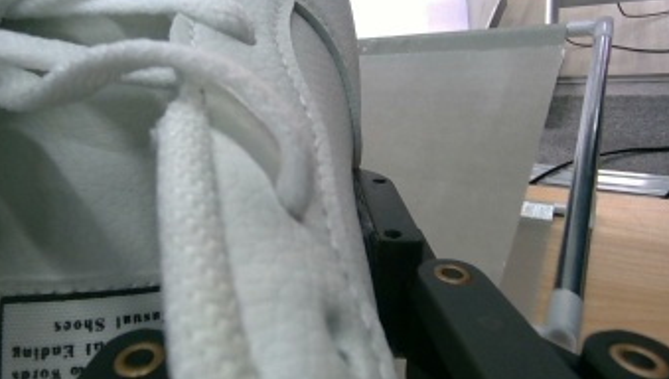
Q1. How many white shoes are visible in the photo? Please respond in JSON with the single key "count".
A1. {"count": 1}

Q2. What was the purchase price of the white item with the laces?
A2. The purchase price cannot be determined from the photo.

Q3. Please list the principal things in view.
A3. In view are a white shoe with laces and a printed label, black gripper parts with brass-coloured rings, a grey panel, a metal tube, dark cables and a wood-coloured surface.

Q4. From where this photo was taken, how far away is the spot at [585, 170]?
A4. Approximately 8.7in

